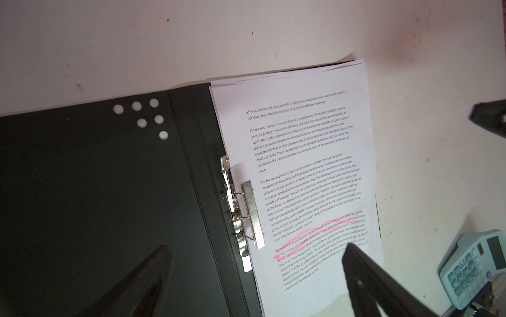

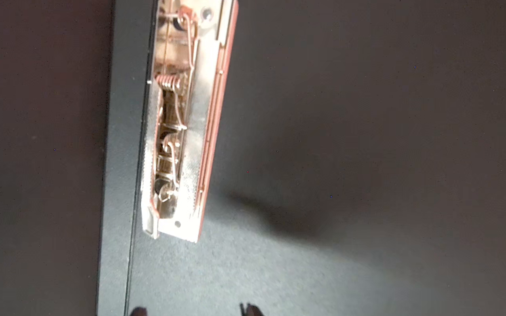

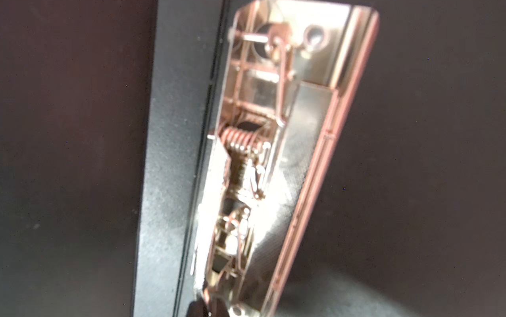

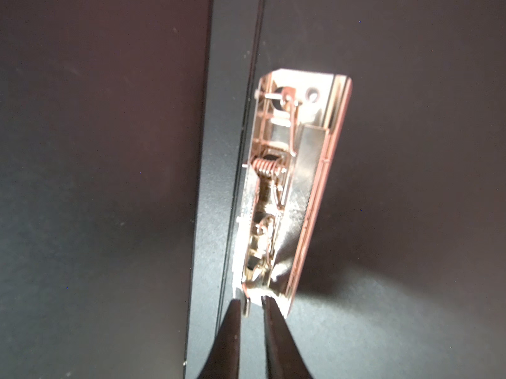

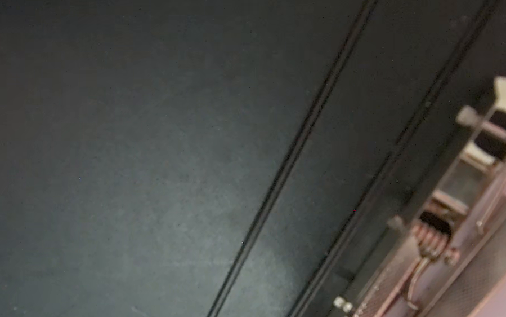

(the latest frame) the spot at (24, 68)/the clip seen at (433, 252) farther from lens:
The spot at (24, 68).
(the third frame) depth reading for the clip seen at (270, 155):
77 mm.
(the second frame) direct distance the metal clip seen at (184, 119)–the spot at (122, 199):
54 mm.
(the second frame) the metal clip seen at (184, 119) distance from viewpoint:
113 mm.
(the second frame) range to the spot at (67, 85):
98 mm.
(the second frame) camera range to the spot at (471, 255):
112 mm.
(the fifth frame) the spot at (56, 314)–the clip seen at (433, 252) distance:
117 mm.
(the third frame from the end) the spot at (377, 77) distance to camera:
69 mm.
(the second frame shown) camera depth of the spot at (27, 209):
92 mm.
